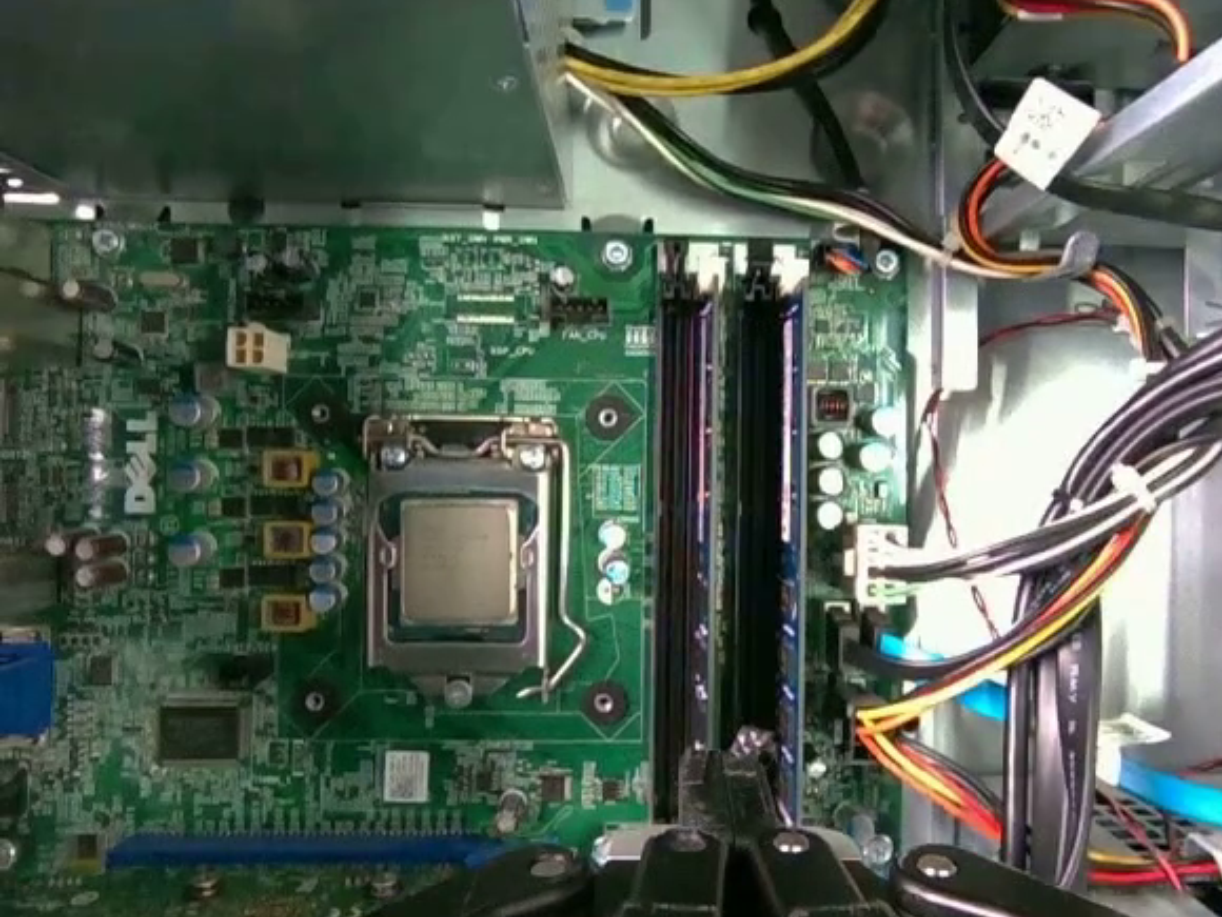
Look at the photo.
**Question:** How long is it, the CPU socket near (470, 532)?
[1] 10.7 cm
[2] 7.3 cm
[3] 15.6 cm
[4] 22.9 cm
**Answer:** [2] 7.3 cm

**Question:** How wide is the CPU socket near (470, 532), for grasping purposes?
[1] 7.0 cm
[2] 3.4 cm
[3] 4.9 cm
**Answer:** [3] 4.9 cm

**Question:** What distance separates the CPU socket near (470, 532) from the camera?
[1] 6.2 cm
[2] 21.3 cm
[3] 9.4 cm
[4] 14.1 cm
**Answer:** [2] 21.3 cm

